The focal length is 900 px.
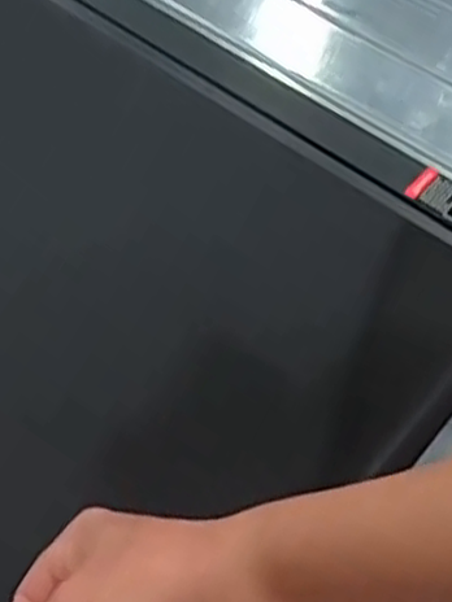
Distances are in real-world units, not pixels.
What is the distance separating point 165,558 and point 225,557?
0.025 meters

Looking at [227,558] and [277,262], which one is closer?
[227,558]

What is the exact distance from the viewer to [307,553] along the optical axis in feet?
1.143

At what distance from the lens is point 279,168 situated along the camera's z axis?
2.145ft

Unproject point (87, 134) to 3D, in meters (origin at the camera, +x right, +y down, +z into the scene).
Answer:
(-0.108, -0.131, 0.703)

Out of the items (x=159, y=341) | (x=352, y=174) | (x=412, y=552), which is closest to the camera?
(x=412, y=552)

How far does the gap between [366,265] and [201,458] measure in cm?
21.5

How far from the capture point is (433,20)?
2.959 feet

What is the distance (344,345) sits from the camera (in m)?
0.658

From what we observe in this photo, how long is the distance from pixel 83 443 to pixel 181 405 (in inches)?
3.51

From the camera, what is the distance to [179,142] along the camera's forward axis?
682mm

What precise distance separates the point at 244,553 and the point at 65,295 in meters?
0.415

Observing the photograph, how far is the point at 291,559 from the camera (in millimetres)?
350

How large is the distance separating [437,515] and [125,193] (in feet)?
1.377

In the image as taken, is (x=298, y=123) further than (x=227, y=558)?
Yes

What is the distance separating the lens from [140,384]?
28.83 inches

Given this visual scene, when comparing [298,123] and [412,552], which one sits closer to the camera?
[412,552]

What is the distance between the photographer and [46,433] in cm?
74.9

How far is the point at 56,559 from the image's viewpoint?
1.322ft

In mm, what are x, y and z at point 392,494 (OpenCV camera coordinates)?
(63, 73, 340)

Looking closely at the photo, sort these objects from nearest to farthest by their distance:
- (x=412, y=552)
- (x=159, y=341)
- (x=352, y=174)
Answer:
(x=412, y=552)
(x=352, y=174)
(x=159, y=341)

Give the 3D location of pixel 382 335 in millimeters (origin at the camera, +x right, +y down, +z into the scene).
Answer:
(113, 25, 640)

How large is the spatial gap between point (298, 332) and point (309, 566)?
0.333m
